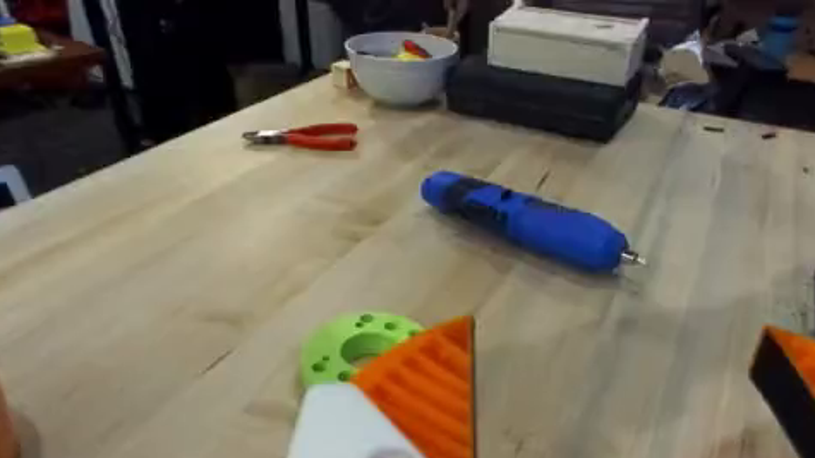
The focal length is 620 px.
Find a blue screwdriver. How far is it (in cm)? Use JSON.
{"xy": [563, 232], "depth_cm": 52.2}
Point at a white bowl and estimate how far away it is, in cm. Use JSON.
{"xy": [398, 83], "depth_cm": 81.7}
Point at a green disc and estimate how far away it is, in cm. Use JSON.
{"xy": [357, 335], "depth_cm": 42.3}
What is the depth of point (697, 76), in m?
1.23
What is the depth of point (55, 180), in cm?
261.6
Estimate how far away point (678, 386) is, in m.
0.43
